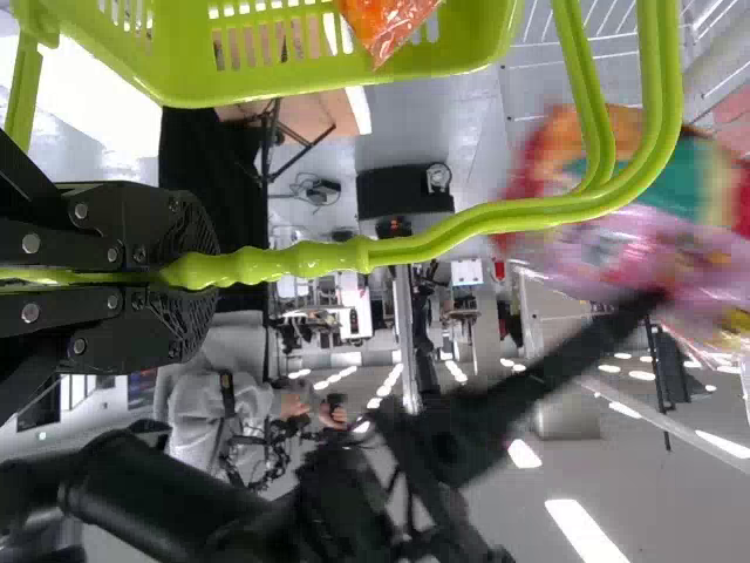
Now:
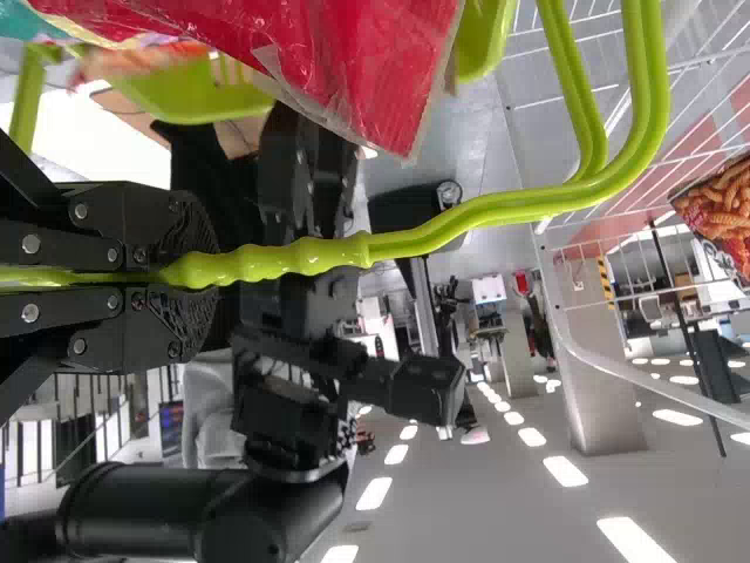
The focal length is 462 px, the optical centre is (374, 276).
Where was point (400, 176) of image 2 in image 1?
[391, 154]
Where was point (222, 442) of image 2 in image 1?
[192, 402]
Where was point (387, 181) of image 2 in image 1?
[377, 157]
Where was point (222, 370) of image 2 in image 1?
hidden
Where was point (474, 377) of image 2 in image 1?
[443, 355]
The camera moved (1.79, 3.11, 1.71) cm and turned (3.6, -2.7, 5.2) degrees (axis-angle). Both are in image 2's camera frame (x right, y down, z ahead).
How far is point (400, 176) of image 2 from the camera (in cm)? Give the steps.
Match in image 1: (391, 154)
Lens distortion: small
With the camera's turn undone = (391, 154) rotated by (-3.6, 2.7, -5.2) degrees = (403, 182)
Parallax in y = 182 - 176 = 6 px, too small to triangulate
Estimated depth ~ 261.7 cm
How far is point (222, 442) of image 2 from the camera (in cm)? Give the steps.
Match in image 1: (192, 402)
Lens distortion: small
With the camera's turn undone = (192, 402) rotated by (-3.6, 2.7, -5.2) degrees = (227, 447)
Parallax in x = 227 - 222 = 5 px, too small to triangulate
Estimated depth ~ 199.6 cm
